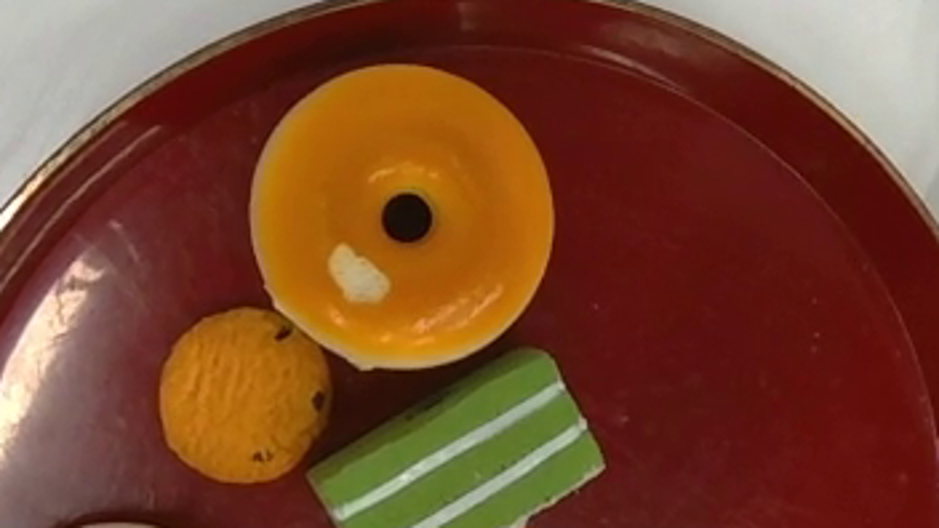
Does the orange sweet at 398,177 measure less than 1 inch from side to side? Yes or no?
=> no
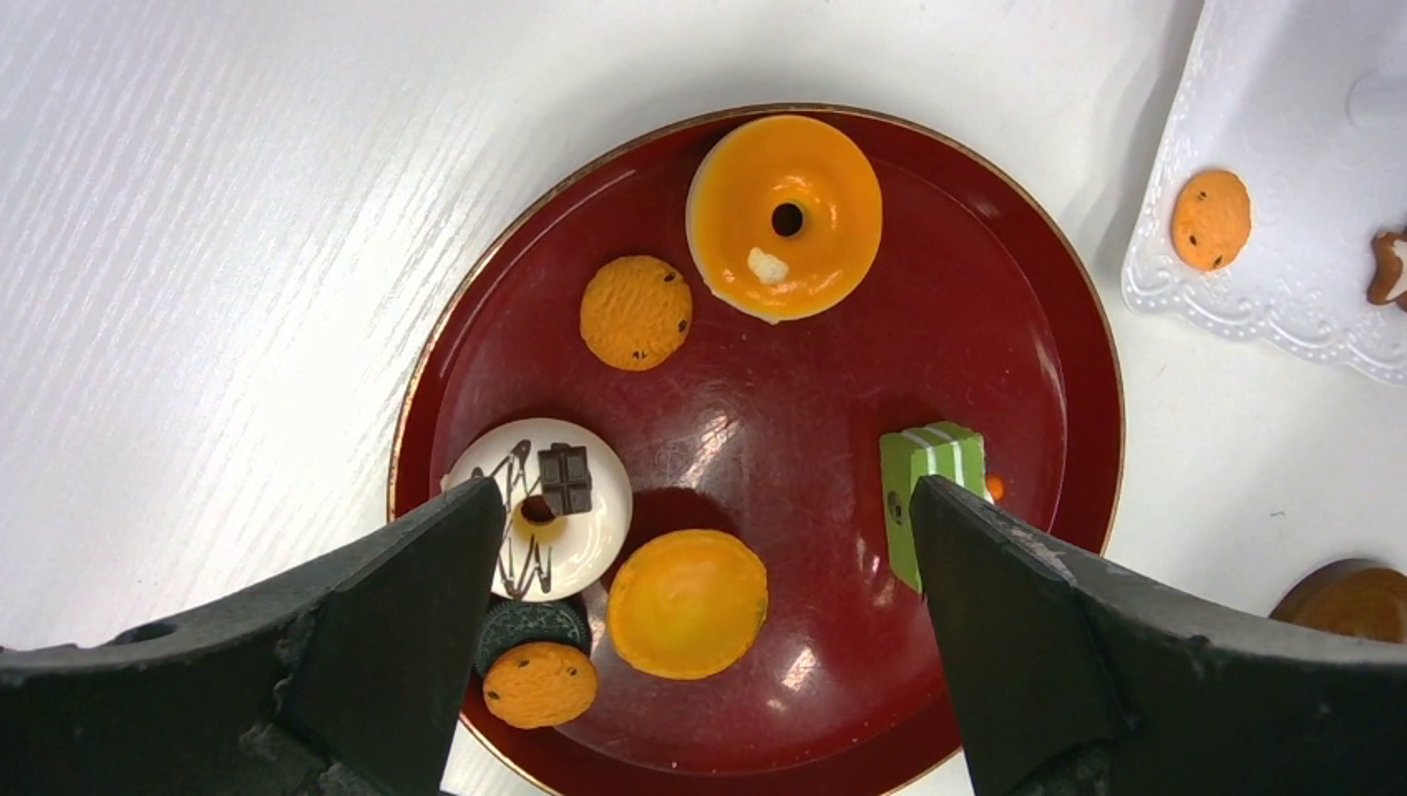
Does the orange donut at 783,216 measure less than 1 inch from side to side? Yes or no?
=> no
